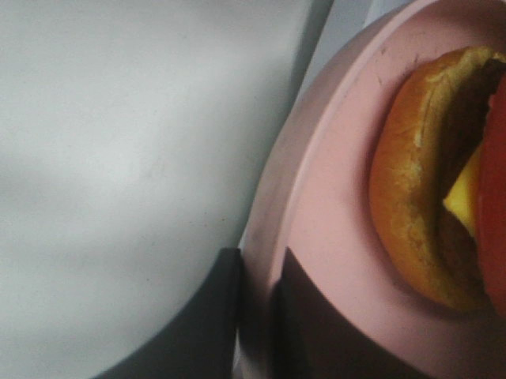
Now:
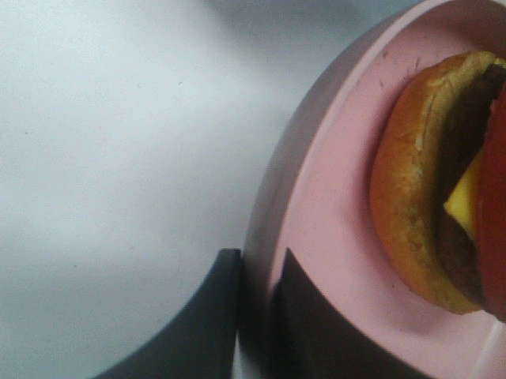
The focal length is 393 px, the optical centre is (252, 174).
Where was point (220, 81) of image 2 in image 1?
out of view
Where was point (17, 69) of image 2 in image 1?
out of view
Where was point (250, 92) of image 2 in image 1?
out of view
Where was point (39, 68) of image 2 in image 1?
out of view
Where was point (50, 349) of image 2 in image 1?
out of view
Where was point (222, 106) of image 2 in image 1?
out of view
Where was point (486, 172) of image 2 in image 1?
moved
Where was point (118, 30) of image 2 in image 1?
out of view
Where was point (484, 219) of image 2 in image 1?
moved
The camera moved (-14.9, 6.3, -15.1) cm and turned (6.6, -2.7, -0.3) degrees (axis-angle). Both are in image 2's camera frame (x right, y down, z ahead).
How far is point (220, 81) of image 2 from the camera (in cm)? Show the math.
Match in image 1: out of view, so can't triangulate
Depth ≈ 25.3 cm
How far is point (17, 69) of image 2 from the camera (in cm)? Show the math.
Match in image 1: out of view, so can't triangulate
Depth ≈ 18.8 cm
